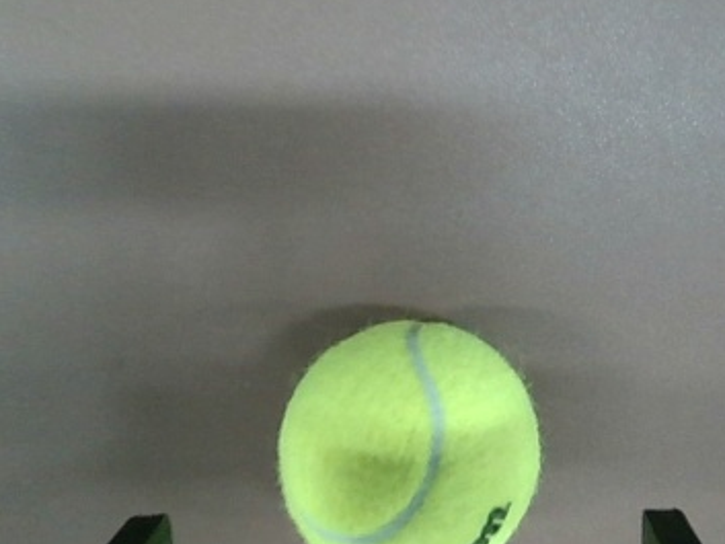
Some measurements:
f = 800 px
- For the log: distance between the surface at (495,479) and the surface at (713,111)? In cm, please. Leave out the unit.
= 12.3
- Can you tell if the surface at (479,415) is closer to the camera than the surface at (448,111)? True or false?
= true
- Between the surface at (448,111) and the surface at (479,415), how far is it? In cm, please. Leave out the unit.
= 8.7
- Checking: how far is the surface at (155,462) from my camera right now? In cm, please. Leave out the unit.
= 25.4
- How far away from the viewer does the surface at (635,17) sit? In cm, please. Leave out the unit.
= 21.7
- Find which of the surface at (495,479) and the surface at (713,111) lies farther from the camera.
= surface at (713,111)
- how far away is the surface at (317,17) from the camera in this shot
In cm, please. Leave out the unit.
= 22.4
